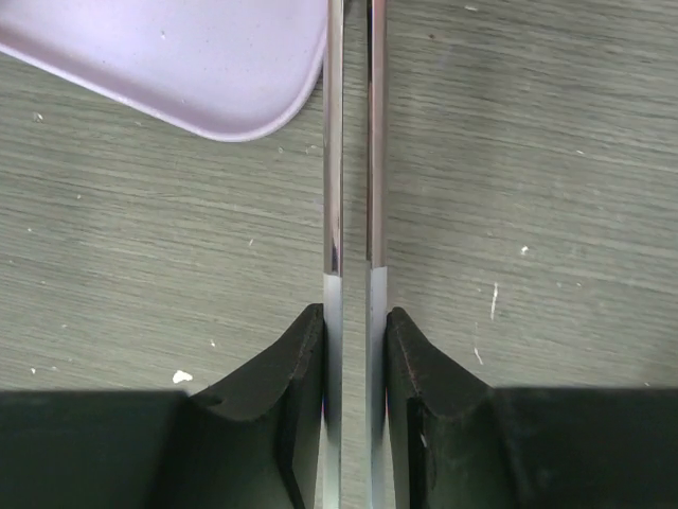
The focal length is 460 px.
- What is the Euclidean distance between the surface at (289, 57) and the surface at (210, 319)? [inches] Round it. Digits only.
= 5
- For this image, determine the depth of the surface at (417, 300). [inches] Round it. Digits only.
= 8
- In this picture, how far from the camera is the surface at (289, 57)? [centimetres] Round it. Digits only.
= 17
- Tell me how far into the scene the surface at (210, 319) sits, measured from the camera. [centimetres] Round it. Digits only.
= 22
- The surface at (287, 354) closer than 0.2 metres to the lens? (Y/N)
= Y.
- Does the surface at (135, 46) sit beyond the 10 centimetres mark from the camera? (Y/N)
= Y.
